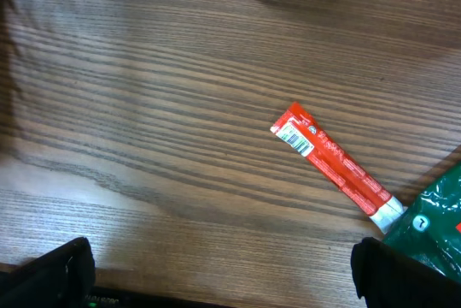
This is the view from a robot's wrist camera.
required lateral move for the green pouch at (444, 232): right
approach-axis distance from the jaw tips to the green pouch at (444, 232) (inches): 5
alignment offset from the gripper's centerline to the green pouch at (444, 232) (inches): right: 8 / down: 4
